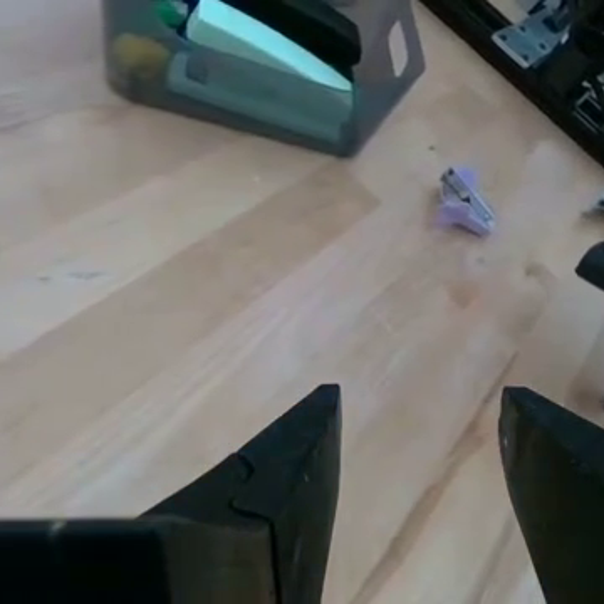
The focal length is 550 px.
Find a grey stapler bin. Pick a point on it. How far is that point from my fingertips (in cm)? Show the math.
Where the fingertips would meet: pixel (417, 402), depth ≈ 11.0 cm
Grey stapler bin: pixel (170, 74), depth ≈ 33.2 cm
Forward = object depth - fingertip depth = 33.2 - 11.0 = 22.2 cm
Right of the fingertips ≈ -13.1 cm
Down from the fingertips ≈ -16.2 cm
Straight-line distance = √(forward² + right² + down²) = √(22.2² + (-13.1)² + (-16.2)²) = 30.4 cm
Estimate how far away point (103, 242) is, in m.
0.28
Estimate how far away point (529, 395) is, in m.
0.10
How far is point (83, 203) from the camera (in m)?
0.29
